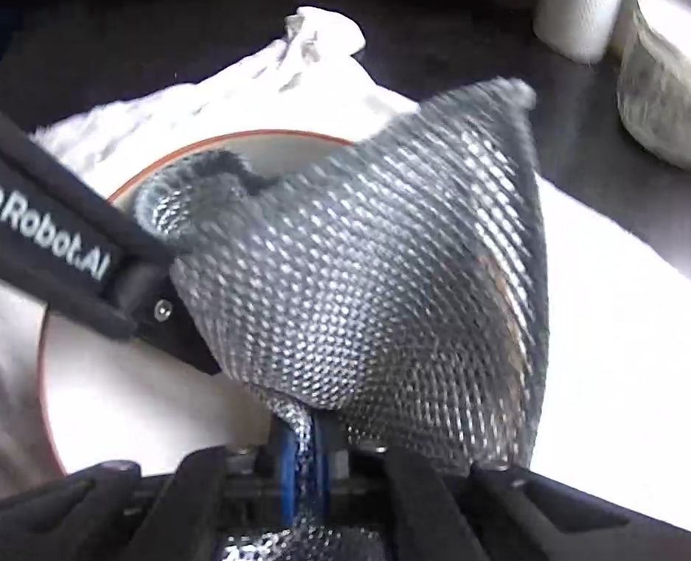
what depth is the spot at [526, 404] at
(A) 11 cm
(B) 3 cm
(C) 2 cm
(D) 6 cm
Answer: A
Of the two, the spot at [2, 72] and the spot at [520, 326], which is closest to the camera?
(A) the spot at [2, 72]
(B) the spot at [520, 326]
Answer: B
Does the spot at [403, 162] fall at a range of less than 6 cm from the camera?
(A) No
(B) Yes
Answer: A
